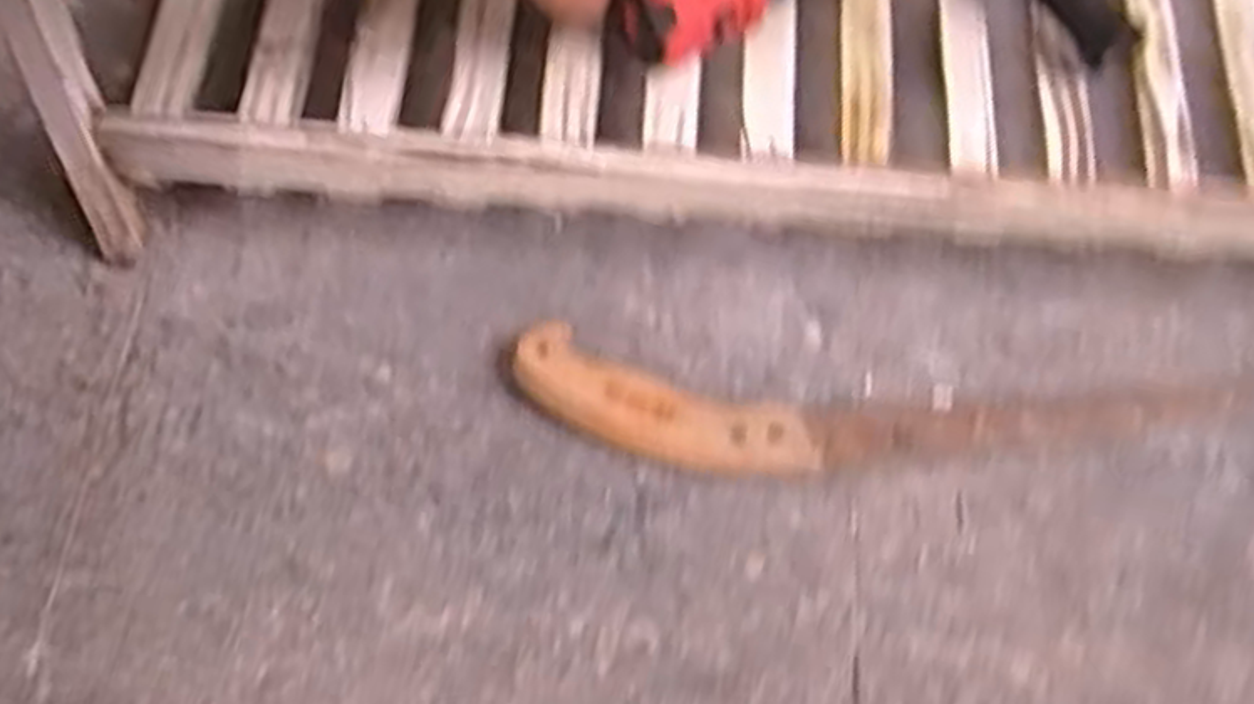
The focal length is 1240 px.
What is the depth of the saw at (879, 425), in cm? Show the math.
Endpoints: (503, 351), (1246, 407)
Actual size ~ 39.5 cm
Apparent size = sqrt((1246 - 503)**2 + (407 - 351)**2) = 745 px
Depth = focal length * actual size / apparent size = 1240 * 39.5 / 745 = 65.7 cm
